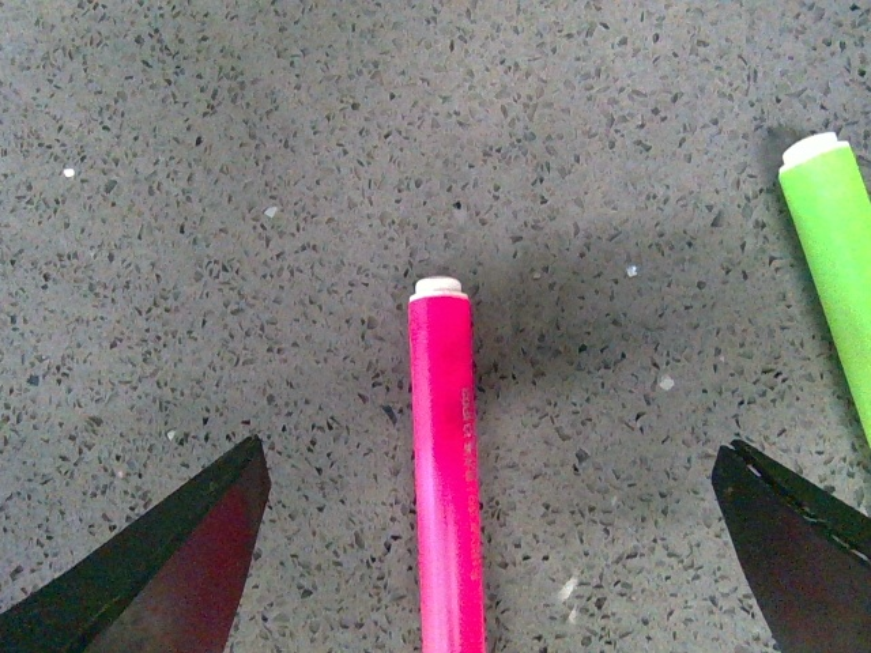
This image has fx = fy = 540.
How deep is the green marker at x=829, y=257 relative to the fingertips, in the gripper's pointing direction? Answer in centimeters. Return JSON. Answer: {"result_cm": 4}
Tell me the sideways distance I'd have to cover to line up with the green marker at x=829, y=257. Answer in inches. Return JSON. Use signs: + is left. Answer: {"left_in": -3}
